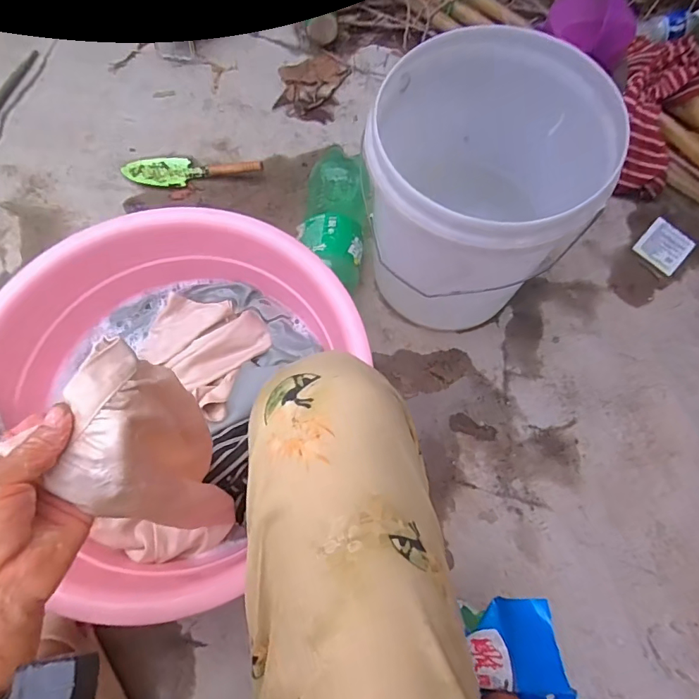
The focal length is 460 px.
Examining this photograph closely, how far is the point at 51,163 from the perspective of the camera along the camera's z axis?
2.851ft

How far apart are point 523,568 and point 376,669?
1.554 ft

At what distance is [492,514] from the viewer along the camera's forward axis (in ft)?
2.221

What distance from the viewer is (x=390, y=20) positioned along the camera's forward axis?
95.8 centimetres

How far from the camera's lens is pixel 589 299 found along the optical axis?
0.782 metres

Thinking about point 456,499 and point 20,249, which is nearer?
point 456,499

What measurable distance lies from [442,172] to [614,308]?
0.372m

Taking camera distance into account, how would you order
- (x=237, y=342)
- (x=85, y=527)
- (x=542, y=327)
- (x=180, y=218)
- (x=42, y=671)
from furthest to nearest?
(x=542, y=327) > (x=237, y=342) > (x=180, y=218) > (x=85, y=527) > (x=42, y=671)

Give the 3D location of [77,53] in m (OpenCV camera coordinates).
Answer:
(-0.550, -0.599, 0.937)

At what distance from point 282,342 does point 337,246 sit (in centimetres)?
17.2

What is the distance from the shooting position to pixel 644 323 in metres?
0.786

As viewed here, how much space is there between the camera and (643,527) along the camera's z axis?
67.6cm

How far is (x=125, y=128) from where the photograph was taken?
89.9 cm

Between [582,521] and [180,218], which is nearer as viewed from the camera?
[180,218]

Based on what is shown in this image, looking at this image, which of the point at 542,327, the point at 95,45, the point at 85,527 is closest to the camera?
the point at 85,527

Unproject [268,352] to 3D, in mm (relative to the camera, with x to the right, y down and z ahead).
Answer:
(-118, 5, 670)

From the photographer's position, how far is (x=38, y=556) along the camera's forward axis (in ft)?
0.875

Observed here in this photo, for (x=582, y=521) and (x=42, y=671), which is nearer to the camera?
(x=42, y=671)

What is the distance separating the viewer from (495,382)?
742 millimetres

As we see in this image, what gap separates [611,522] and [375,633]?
0.564m

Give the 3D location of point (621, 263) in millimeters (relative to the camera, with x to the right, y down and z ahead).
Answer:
(474, -151, 809)

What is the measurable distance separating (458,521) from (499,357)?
0.266 m

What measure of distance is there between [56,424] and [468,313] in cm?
61.3
